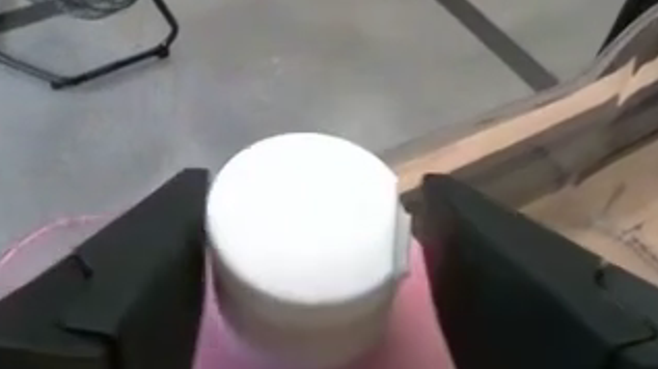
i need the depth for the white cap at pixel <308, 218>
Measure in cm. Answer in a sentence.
The estimated depth of the white cap at pixel <308, 218> from the camera is 8.8 cm.
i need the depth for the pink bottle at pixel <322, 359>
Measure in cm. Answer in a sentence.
The estimated depth of the pink bottle at pixel <322, 359> from the camera is 8.8 cm.
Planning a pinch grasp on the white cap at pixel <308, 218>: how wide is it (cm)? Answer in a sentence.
The span of the white cap at pixel <308, 218> from edge to edge is 2.5 cm.
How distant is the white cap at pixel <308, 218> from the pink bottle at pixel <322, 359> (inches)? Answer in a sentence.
The estimated distance from the white cap at pixel <308, 218> to the pink bottle at pixel <322, 359> is 0.7 in.
